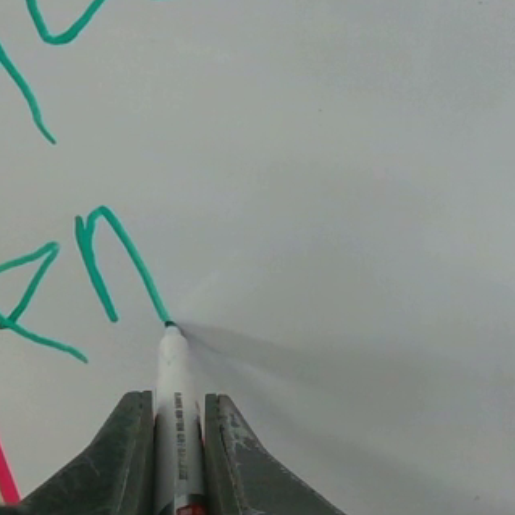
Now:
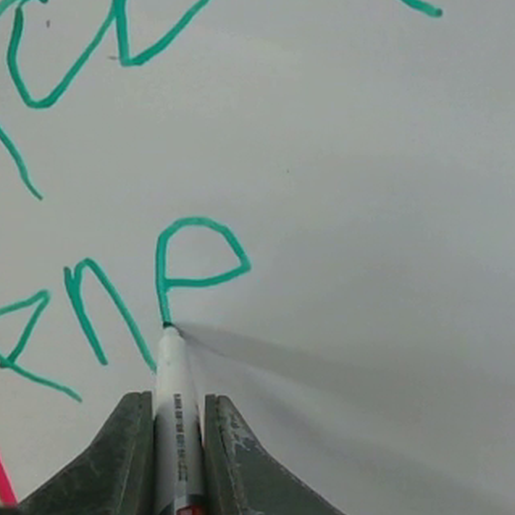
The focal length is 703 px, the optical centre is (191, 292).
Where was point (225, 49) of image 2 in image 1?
out of view
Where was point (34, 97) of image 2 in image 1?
[52, 32]
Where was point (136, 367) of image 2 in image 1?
[149, 323]
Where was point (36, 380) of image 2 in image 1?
[39, 341]
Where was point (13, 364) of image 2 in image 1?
[14, 324]
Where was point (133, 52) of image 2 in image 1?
out of view
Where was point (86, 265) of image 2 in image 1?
[100, 214]
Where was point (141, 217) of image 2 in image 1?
[161, 161]
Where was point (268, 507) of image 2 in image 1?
on the gripper
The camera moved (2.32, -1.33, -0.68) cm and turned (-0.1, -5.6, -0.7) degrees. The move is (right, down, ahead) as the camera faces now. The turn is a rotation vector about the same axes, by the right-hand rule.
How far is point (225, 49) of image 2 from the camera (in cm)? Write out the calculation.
Match in image 1: out of view, so can't triangulate
Estimated depth ≈ 15.8 cm
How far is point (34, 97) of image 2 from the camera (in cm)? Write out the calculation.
Match in image 1: (52, 32)
Lens distortion: small
With the camera's turn undone = (52, 32) rotated by (0.1, 5.6, 0.7) degrees = (125, 33)
Disparity in x = 125 − 34 = 91 px
Pixels from centre = 125 − 191 = -66 px
Depth = (focal length × move right − pixels from centre × move ahead) ÷ disparity = (703 × 2.32 − (-66) × (-0.68)) ÷ 91 = (1630.96 − 44.88) ÷ 91 = 1586.08 ÷ 91 = 17.4 cm
